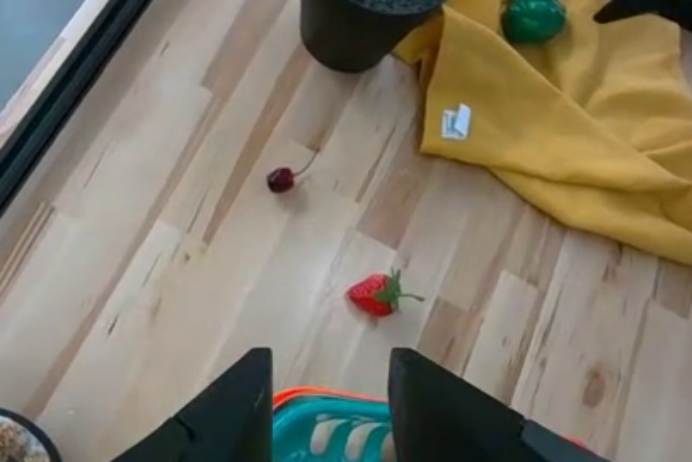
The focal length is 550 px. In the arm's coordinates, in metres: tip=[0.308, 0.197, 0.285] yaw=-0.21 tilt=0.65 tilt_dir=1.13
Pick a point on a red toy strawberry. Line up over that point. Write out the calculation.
Red toy strawberry: at (375, 294)
Where the gripper would land: (234, 422)
Offset right in the image ≈ 0.099 m
Offset up in the image ≈ 0.092 m
Image right, in the arm's axes = (cos(yaw), sin(yaw)) = (cos(-0.21), sin(-0.21)) = (0.978, -0.208)
Image up, in the arm's axes = (-sin(yaw), cos(yaw)) = (0.208, 0.978)
Move = offset right × image right + offset up × image up = 0.099 × (0.978, -0.208) + 0.092 × (0.208, 0.978) = (0.116, 0.069) m
Target = tip + move = (0.308, 0.197) + (0.116, 0.069) = (0.424, 0.266) m
Distance to move = √(0.116² + 0.069²) = 0.135 m
Lined up to begin with (within 0.02 m)? 0.135 ≥ 0.02, so no
